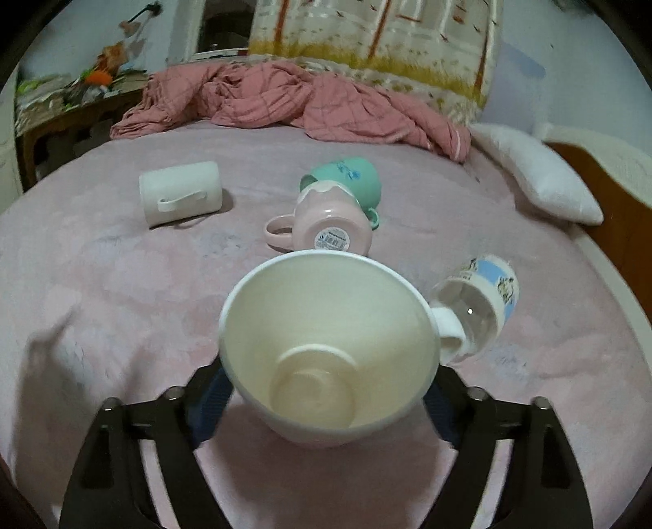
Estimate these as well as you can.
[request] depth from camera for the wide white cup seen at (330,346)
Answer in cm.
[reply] About 13.2 centimetres from the camera.
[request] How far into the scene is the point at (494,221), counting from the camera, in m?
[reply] 0.483 metres or so.
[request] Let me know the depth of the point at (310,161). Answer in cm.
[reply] Maybe 53.2 centimetres.
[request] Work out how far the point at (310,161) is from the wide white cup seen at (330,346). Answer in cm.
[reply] The distance is about 50.1 centimetres.
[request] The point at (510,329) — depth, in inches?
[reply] It's about 9.1 inches away.
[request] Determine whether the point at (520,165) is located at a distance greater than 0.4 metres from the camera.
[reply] yes
